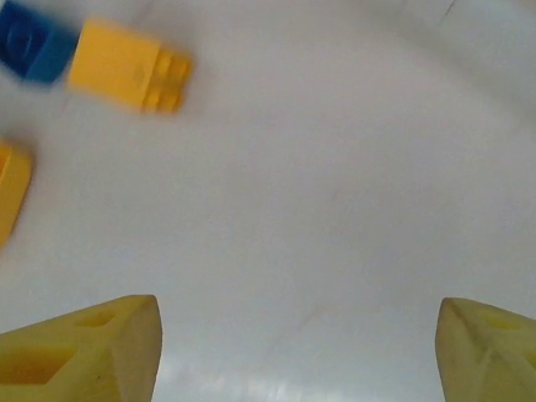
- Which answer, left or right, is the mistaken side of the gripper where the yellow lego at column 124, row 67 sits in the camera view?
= right
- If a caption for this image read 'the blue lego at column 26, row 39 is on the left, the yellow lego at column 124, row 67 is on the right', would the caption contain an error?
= no
